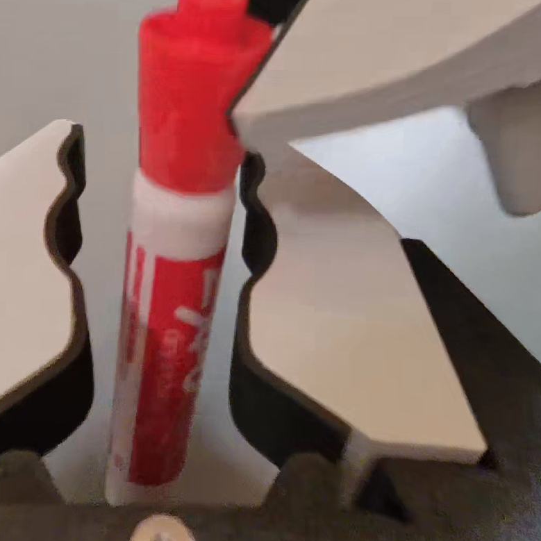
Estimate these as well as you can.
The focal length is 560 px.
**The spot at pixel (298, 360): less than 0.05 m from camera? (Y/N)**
N.

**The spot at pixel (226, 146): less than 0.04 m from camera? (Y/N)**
N.

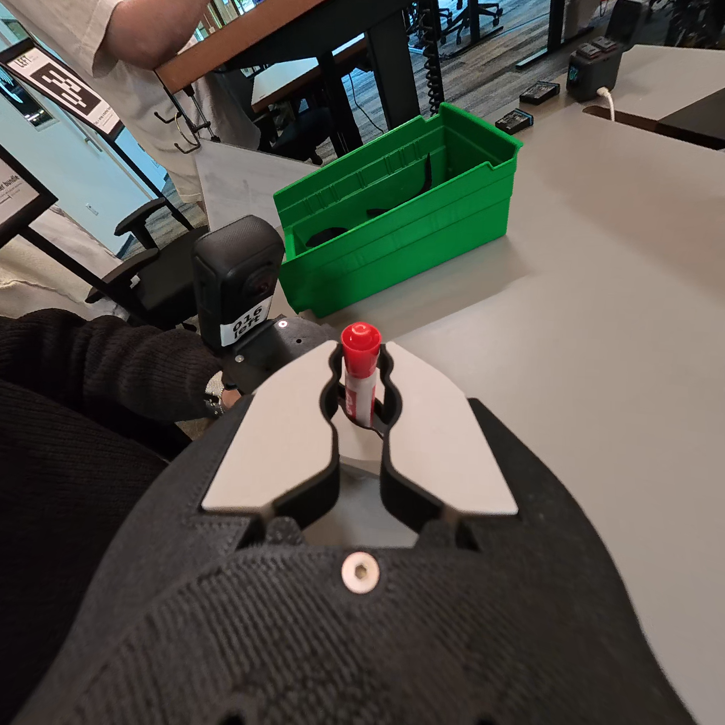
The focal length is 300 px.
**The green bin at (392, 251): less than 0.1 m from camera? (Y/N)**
N.

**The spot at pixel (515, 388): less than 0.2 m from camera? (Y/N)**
N.

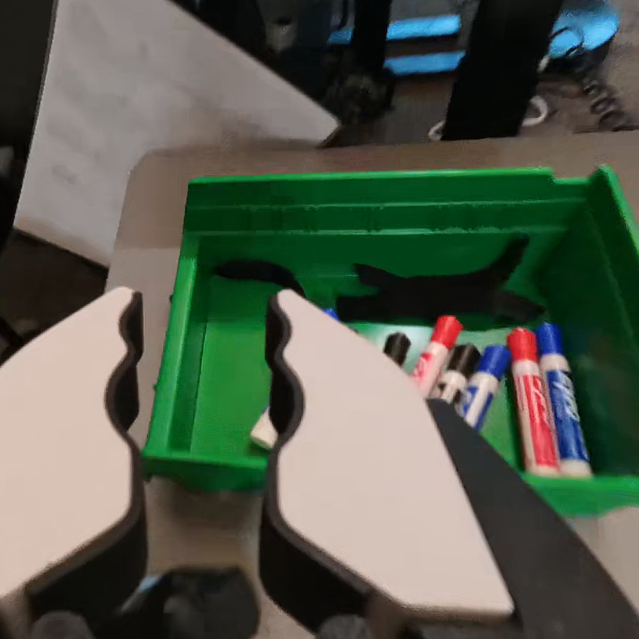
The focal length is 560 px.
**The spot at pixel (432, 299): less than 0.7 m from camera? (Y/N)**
Y.

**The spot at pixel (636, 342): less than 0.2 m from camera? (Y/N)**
N.

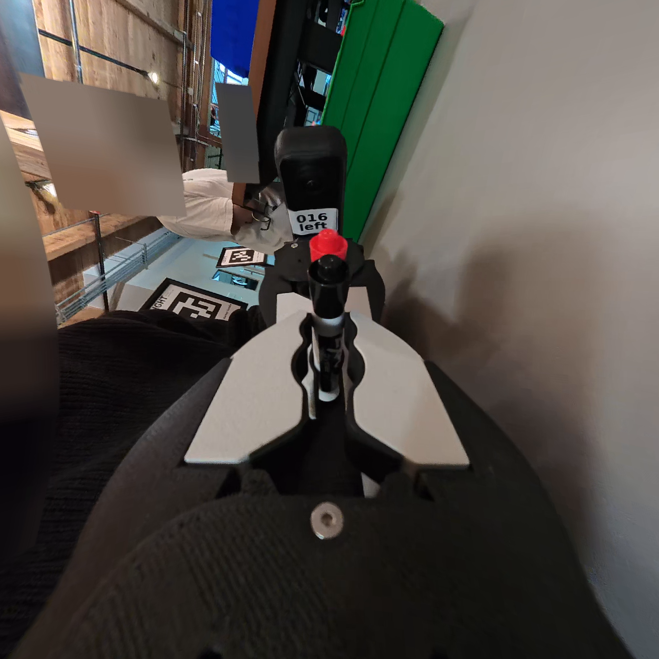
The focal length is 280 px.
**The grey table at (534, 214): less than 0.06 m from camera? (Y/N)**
N.

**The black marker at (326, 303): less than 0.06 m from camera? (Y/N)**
N.

